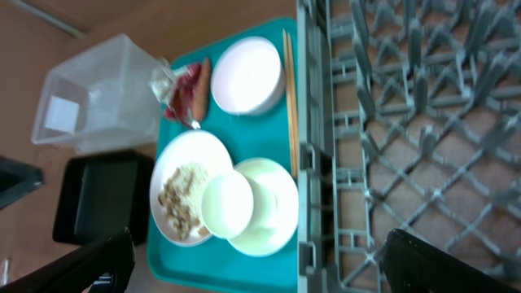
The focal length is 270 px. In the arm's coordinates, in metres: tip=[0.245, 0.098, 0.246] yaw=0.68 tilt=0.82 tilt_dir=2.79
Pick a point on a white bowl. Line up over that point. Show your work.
White bowl: pixel (248, 80)
Spot straight below the gripper: (361, 221)
Offset right in the picture ≈ -0.155 m
Offset up in the picture ≈ 0.219 m
Picture right, in the arm's axes = (cos(yaw), sin(yaw)) = (cos(0.68), sin(0.68)) = (0.778, 0.629)
Picture up, in the arm's axes = (-sin(yaw), cos(yaw)) = (-0.629, 0.778)
Move = offset right × picture right + offset up × picture up = -0.155 × (0.778, 0.629) + 0.219 × (-0.629, 0.778) = (-0.258, 0.073) m
New position = tip + move = (0.245, 0.098) + (-0.258, 0.073) = (-0.013, 0.171) m
Length of the move = √((-0.258)² + 0.073²) = 0.268 m
Lined up before the move (within 0.02 m)? 0.268 ≥ 0.02, so no
